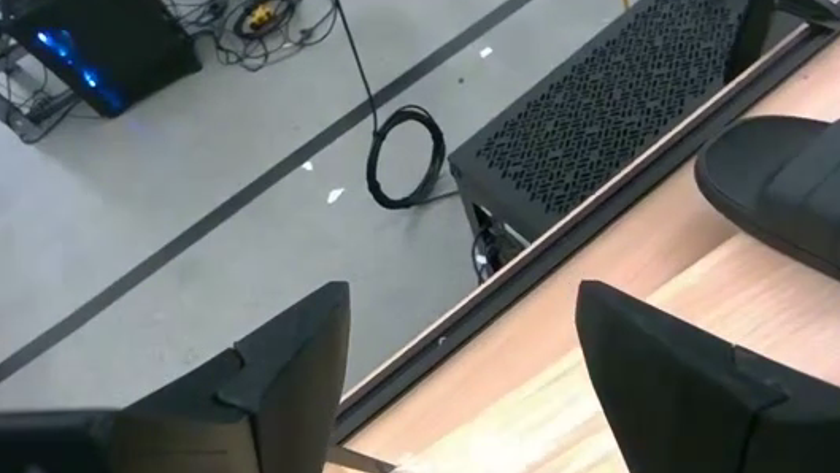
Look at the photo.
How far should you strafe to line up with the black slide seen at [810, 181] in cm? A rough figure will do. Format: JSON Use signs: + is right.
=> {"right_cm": 22}
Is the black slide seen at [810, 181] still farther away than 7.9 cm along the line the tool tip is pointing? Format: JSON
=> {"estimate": true}
